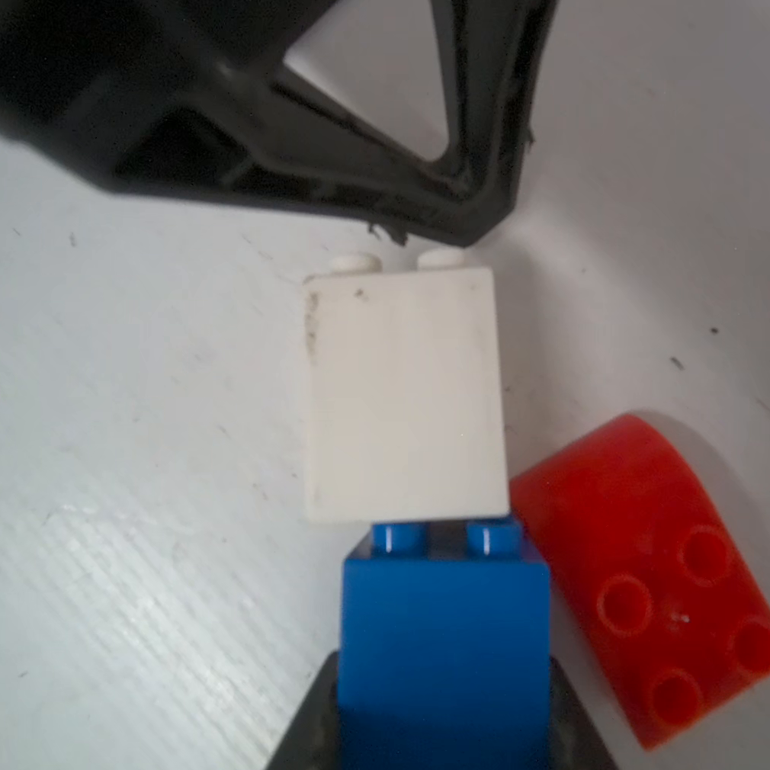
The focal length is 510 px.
Q: Check whether the blue brick at [445, 629] sits less than 5 cm away from the jaw tips.
A: Yes
Q: What translation of the gripper, in its own frame, lands the fingertips on the white brick at [403, 393]? Roughly is fine.
A: Left 1 cm, up 5 cm, forward 2 cm
